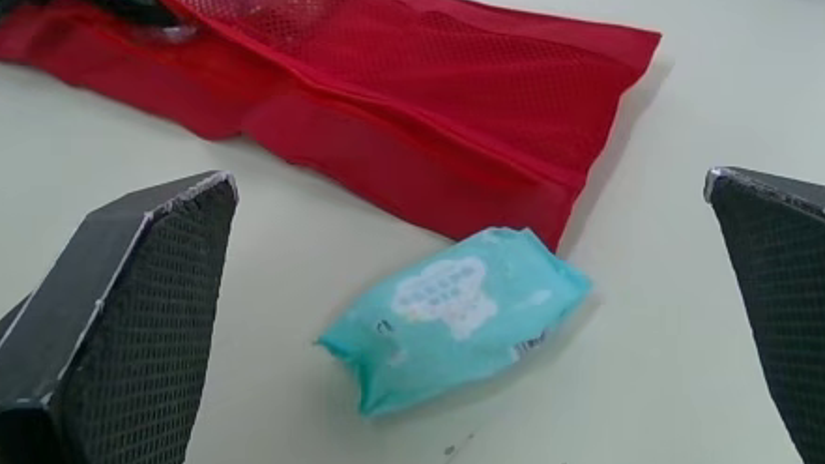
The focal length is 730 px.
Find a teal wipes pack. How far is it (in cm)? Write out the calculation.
Pixel: (455, 319)
Edge pixels: (429, 259), (486, 377)
Apparent size = √((486 − 429)² + (377 − 259)²) = 131 px
Actual size ≈ 4.9 cm
Depth = focal length × actual size / apparent size = 730 × 4.9 / 131 = 27.3 cm
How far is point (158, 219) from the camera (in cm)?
7.7
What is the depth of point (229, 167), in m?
0.353
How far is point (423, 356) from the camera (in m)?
0.260
